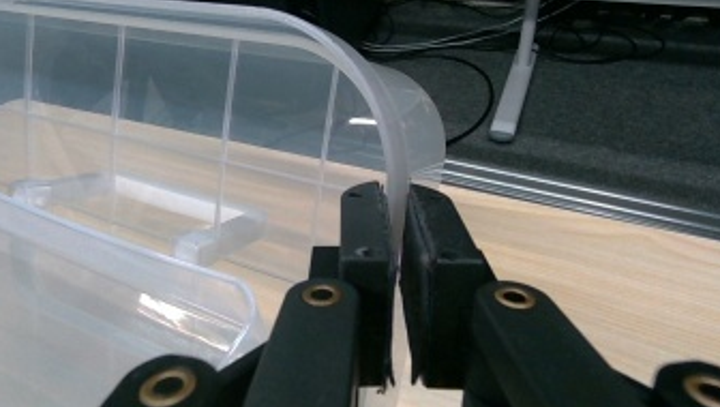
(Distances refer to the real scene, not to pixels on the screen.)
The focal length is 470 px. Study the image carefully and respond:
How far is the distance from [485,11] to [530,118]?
0.63m

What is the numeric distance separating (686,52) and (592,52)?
11.02 inches

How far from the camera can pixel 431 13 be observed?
1.86 meters

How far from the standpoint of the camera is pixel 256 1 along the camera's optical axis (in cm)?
124.3

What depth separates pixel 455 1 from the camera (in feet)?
6.20

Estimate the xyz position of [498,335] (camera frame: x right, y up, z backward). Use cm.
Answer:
(1.8, -1.7, -6.3)

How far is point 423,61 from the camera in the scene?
1681 millimetres

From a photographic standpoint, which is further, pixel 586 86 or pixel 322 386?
pixel 586 86

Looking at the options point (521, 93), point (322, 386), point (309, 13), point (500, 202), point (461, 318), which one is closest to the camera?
point (322, 386)

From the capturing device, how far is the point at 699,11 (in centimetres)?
159.4

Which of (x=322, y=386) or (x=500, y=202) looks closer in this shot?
(x=322, y=386)

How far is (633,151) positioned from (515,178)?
33.4 cm

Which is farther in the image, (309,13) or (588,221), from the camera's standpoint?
(309,13)

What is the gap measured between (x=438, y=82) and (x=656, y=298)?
1364 mm

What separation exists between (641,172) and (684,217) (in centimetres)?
15.9

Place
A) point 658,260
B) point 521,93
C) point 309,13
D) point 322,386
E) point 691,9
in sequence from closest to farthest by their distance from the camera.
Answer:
1. point 322,386
2. point 658,260
3. point 309,13
4. point 521,93
5. point 691,9

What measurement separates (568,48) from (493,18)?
308 millimetres

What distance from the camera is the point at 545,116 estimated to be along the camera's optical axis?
1407 millimetres

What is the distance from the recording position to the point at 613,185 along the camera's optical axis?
1217 mm

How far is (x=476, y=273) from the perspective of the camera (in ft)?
0.25

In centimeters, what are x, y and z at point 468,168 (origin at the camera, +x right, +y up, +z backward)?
(30.1, 10.0, -131.3)

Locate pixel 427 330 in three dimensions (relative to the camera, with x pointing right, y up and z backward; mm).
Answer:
(11, -21, -76)

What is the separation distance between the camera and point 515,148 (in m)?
1.34
